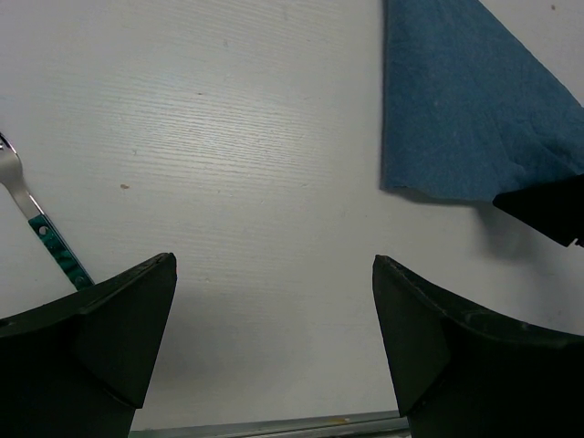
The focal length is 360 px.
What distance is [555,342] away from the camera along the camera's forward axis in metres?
0.05

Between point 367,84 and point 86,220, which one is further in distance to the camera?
point 367,84

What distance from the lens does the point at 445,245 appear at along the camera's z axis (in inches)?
15.52

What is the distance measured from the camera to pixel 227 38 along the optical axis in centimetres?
31.6

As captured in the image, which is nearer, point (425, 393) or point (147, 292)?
point (425, 393)

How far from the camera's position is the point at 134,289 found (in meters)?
0.11

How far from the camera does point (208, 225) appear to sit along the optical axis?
0.32 m

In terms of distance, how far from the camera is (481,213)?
408 millimetres

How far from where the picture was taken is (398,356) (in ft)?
0.38

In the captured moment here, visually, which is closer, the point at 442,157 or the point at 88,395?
the point at 88,395

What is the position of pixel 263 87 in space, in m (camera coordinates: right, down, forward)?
(-0.020, -0.124, 0.327)

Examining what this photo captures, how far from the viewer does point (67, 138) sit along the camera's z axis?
0.28 meters

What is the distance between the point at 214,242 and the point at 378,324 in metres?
0.19

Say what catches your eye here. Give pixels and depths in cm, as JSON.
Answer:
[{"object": "green-handled fork", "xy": [41, 227], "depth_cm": 27.3}, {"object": "cloth", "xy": [465, 109], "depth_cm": 38.9}]

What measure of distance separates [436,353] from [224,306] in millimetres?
260

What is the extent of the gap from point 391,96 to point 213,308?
27.0cm

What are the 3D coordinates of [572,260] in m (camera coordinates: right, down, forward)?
(0.368, 0.049, 0.454)

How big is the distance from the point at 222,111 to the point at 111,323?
25.4cm
